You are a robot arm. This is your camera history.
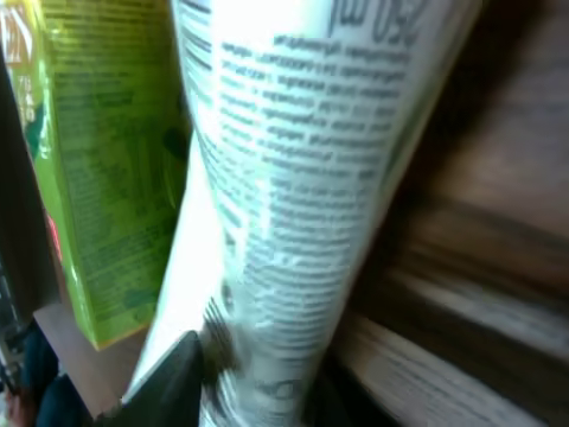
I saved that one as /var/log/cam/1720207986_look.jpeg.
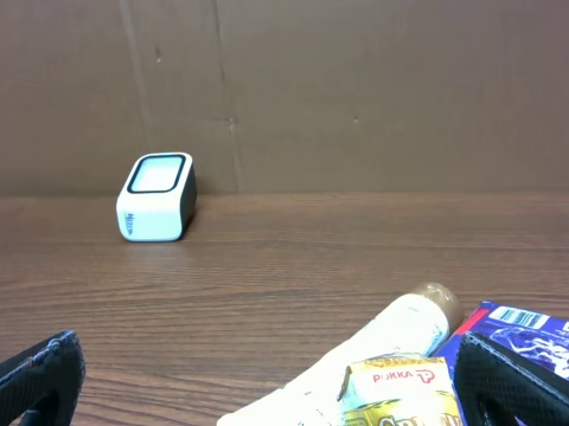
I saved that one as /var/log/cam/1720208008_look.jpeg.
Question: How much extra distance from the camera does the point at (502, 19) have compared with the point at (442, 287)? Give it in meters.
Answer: 0.181 meters

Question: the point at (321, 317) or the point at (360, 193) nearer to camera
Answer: the point at (321, 317)

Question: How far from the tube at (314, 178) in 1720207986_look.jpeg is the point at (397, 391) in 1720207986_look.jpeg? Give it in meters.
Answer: 0.075 meters

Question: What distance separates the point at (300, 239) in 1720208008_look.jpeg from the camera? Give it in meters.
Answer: 0.504 meters

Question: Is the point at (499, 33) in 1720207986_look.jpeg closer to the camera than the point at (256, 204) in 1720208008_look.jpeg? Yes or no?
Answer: yes

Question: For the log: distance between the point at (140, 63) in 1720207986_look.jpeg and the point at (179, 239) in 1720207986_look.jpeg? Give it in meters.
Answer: 0.047 meters

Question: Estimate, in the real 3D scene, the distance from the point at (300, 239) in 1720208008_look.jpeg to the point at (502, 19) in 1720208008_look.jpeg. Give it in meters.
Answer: 0.388 meters

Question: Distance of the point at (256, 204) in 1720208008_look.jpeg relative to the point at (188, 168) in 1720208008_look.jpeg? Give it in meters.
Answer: 0.125 meters

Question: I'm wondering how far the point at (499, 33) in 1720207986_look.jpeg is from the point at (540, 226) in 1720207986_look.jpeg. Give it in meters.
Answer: 0.034 meters

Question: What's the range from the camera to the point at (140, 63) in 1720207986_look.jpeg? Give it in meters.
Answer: 0.097 meters

